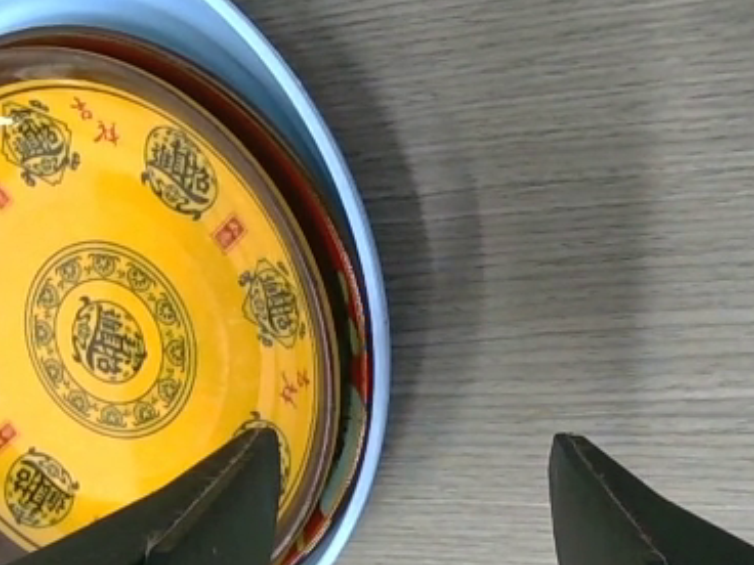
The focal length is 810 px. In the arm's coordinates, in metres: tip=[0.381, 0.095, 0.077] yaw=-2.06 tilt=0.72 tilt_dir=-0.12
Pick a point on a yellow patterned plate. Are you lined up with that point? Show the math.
Yellow patterned plate: at (87, 293)
Going straight down, the gripper lands at: (484, 378)
Offset right in the image: about -0.104 m
Offset up in the image: about 0.019 m
Image right, in the arm's axes = (cos(yaw), sin(yaw)) = (cos(-2.06), sin(-2.06)) = (-0.470, -0.883)
Image up, in the arm's axes = (-sin(yaw), cos(yaw)) = (0.883, -0.470)
Move = offset right * image right + offset up * image up = -0.104 * (-0.470, -0.883) + 0.019 * (0.883, -0.470) = (0.066, 0.083) m
Target = tip + move = (0.381, 0.095) + (0.066, 0.083) = (0.447, 0.178) m
Distance to move = sqrt(0.066^2 + 0.083^2) = 0.106 m
Lined up (within 0.02 m)? 0.106 >= 0.02, so no
